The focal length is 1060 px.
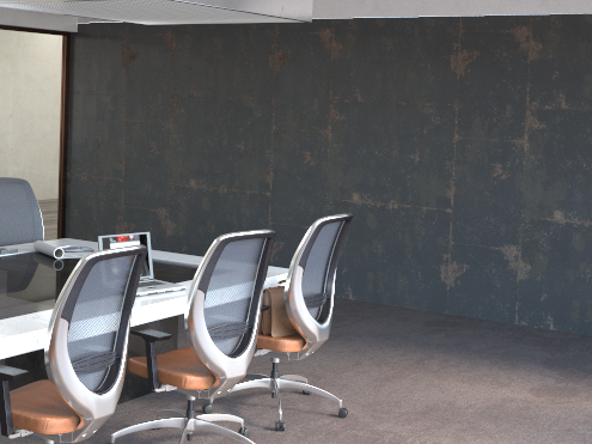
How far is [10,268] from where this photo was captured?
605cm

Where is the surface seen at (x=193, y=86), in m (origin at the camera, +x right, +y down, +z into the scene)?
(-1.02, -1.34, 10.46)

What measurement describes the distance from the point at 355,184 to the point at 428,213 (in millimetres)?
733

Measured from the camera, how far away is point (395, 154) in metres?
9.45

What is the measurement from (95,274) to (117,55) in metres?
6.99

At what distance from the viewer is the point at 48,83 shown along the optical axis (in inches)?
434

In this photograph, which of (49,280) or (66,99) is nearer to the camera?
(49,280)

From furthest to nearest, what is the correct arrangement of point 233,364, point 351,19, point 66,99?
point 66,99 → point 351,19 → point 233,364

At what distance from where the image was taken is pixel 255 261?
521 cm

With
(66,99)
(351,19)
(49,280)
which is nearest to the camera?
(49,280)

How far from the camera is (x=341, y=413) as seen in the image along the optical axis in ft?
20.0

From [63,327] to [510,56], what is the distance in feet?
18.7

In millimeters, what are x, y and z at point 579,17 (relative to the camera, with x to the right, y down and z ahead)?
(2234, -1625, 8582)

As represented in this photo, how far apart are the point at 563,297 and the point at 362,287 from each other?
1.78 metres

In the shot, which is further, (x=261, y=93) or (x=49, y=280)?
(x=261, y=93)

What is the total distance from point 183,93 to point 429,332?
3.63 m

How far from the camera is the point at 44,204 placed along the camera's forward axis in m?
11.2

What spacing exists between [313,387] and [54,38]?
626 centimetres

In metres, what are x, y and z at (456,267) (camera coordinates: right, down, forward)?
(1.35, 0.38, 9.26)

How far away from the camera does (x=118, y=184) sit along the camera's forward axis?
434 inches

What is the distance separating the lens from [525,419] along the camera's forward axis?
20.7 ft

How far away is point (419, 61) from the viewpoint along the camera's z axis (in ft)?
30.4

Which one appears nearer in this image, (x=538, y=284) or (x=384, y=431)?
(x=384, y=431)
